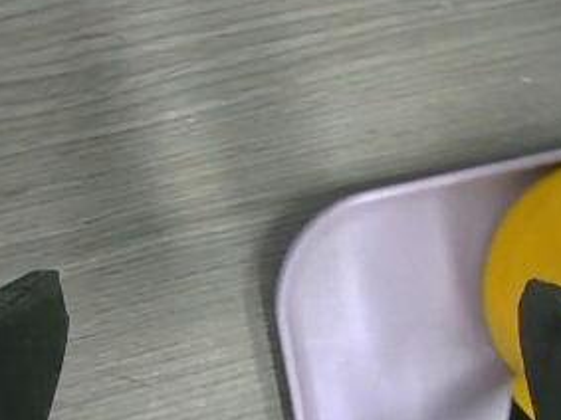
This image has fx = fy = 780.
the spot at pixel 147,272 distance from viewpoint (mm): 236
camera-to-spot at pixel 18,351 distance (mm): 125
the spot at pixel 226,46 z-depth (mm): 234
